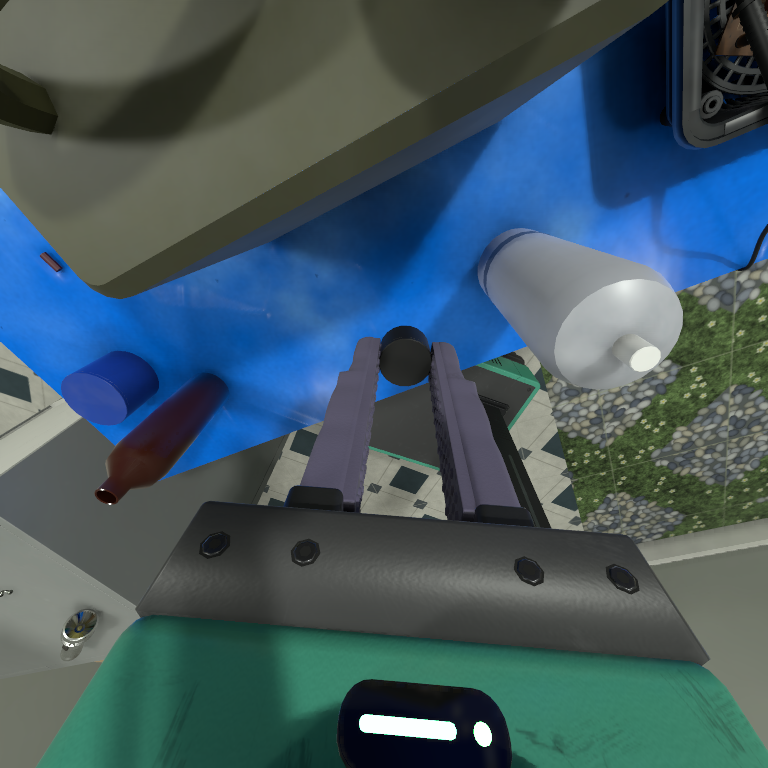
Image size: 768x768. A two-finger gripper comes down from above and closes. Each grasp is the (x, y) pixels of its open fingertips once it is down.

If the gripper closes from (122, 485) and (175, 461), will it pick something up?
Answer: Yes

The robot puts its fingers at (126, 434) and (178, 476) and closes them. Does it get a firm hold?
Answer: No

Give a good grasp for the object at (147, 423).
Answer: [[110, 443], [162, 484]]

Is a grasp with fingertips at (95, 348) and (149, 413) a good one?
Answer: Yes

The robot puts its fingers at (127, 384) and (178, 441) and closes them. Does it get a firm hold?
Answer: No

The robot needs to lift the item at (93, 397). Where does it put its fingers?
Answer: [[81, 354], [148, 413]]

